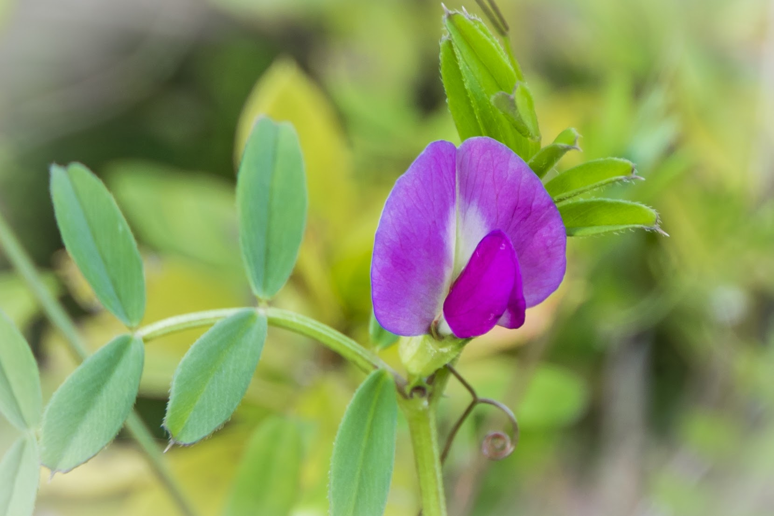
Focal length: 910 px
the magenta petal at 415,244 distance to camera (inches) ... 2.9
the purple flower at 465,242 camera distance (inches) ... 3.0
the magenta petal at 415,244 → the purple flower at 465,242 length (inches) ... 0.2
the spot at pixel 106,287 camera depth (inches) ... 3.5
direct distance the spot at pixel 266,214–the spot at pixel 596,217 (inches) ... 1.4
